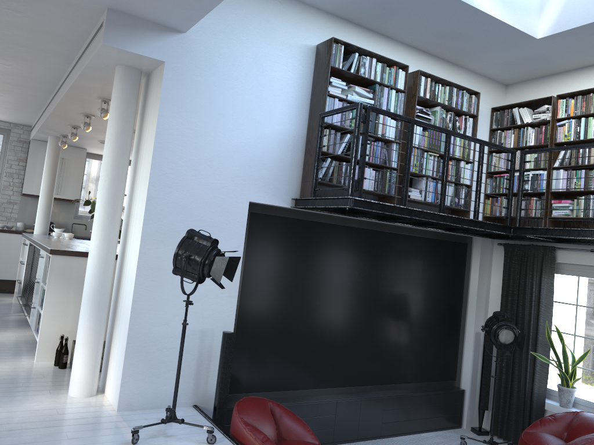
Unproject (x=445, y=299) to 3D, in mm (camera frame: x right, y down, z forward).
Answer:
(1876, 1229, 6482)

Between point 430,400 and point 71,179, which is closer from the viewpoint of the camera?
point 430,400

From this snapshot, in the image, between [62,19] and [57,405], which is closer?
[57,405]

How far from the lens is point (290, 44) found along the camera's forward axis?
5.18 m

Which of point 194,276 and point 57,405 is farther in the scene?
point 57,405

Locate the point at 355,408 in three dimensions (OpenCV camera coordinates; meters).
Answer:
(0.64, 2.26, 5.62)

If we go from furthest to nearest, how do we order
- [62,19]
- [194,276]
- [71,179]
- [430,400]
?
[71,179]
[430,400]
[62,19]
[194,276]

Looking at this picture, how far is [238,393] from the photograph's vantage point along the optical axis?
4.96m

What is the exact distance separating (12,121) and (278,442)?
8696 mm

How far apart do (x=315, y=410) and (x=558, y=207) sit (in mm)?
3521

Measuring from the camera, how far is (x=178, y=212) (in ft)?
14.9

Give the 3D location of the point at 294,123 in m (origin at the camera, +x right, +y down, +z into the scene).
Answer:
(-0.03, -0.80, 5.19)

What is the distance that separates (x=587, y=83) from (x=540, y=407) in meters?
3.79

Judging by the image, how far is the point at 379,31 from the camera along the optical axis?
5.74 meters

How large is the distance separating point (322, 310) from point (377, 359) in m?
1.00

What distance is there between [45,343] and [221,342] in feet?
6.96

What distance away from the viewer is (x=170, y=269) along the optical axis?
4.51 metres

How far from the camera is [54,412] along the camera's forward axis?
13.4 ft

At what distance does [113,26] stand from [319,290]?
3216mm

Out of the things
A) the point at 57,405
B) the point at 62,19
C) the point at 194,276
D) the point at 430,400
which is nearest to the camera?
the point at 194,276

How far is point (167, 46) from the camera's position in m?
4.52

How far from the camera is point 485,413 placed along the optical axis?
6.56 m

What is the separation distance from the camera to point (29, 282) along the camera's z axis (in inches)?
284
